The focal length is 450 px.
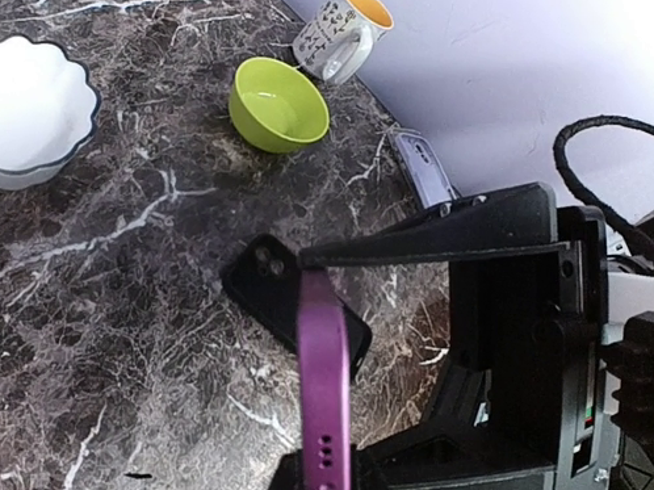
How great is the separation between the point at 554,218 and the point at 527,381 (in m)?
0.061

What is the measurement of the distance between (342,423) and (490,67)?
680 millimetres

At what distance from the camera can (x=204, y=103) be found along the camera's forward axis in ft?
1.463

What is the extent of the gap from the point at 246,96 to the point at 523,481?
43.6 centimetres

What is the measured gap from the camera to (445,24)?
0.619 m

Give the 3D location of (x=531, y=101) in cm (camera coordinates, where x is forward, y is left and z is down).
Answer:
(62.2, -31.5, -21.8)

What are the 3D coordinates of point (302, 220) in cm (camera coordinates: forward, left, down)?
(46.2, 2.5, -2.6)

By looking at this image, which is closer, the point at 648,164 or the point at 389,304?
the point at 389,304

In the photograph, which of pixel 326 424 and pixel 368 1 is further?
pixel 368 1

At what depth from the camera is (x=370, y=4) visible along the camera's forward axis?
553mm

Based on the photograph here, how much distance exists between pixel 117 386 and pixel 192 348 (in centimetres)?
6.8

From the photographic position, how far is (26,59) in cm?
30.1

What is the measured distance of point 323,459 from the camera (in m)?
0.066

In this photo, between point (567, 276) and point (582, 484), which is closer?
point (567, 276)

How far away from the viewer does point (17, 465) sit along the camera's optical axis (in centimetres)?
21.7

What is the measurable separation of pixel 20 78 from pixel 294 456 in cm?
38.5

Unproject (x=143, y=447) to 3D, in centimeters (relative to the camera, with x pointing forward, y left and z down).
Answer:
(27.6, 12.7, 14.2)

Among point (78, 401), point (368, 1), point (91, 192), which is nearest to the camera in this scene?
point (78, 401)

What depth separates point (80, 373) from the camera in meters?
0.271

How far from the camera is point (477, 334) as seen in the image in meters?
0.174

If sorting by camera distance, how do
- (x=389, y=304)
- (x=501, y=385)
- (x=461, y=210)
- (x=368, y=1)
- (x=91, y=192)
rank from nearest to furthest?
(x=461, y=210) < (x=501, y=385) < (x=91, y=192) < (x=389, y=304) < (x=368, y=1)

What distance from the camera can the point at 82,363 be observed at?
0.901ft

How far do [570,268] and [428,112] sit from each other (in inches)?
24.45
